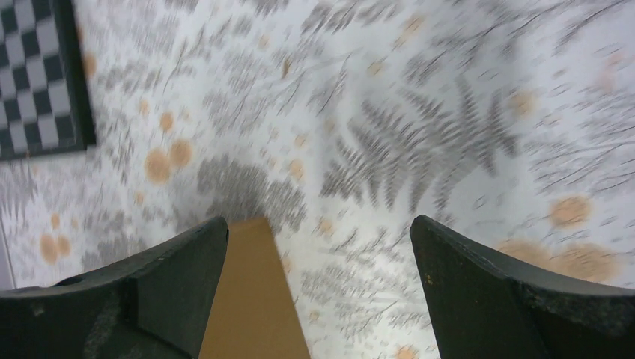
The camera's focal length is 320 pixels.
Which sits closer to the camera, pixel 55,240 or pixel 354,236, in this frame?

pixel 354,236

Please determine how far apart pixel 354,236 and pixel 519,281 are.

21.5 cm

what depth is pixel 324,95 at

27.8 cm

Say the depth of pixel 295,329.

31.5 cm

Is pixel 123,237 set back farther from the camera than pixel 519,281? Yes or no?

yes

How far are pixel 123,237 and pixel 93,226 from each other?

5.9 cm

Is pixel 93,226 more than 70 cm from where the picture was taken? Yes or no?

no

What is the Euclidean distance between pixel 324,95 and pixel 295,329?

22.3 cm

